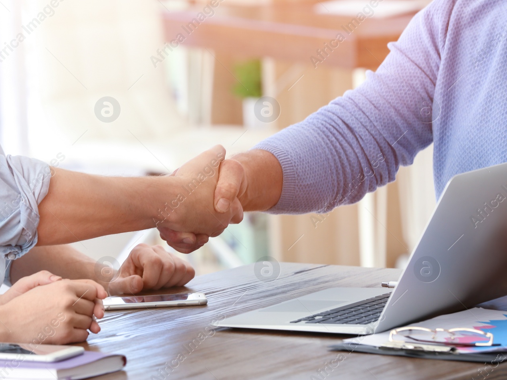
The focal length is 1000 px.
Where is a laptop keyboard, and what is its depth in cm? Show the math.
Location: (352, 313)
Edges: (290, 322), (386, 303)
Apparent size = √((386 − 290)² + (322 − 303)²) = 98 px
Real size ≈ 12.7 cm
Distance = focal length × real size / apparent size = 1000 × 12.7 / 98 = 129.6 cm
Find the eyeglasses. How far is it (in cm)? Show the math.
Location: (440, 337)
Edges: (389, 335), (493, 338)
Apparent size = √((493 − 389)² + (338 − 335)²) = 104 px
Real size ≈ 12.0 cm
Distance = focal length × real size / apparent size = 1000 × 12.0 / 104 = 115.4 cm
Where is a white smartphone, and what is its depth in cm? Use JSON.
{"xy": [21, 352], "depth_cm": 113.2}
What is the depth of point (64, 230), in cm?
141.6
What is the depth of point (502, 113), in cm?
160.4
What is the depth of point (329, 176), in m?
1.804
